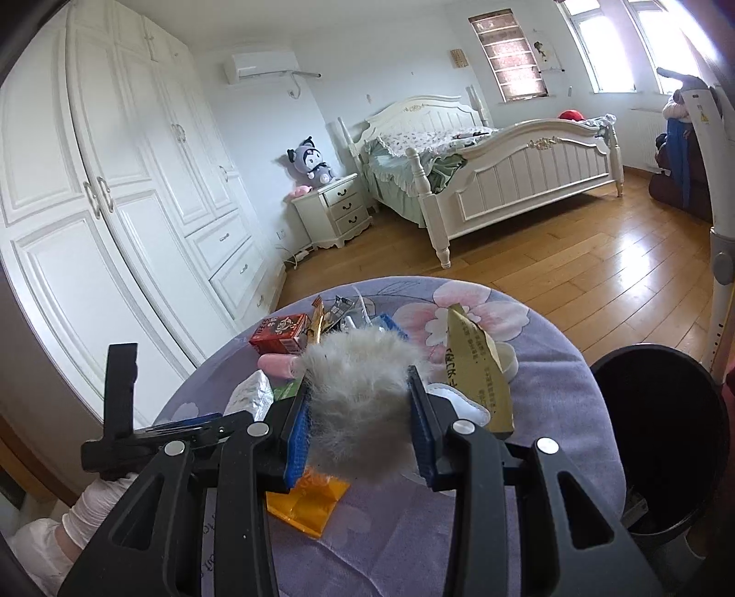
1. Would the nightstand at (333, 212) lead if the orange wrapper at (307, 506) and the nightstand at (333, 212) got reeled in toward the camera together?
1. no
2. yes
1. no
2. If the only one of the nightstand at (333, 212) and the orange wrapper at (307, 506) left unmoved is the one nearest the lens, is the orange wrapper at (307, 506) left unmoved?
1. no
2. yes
2. yes
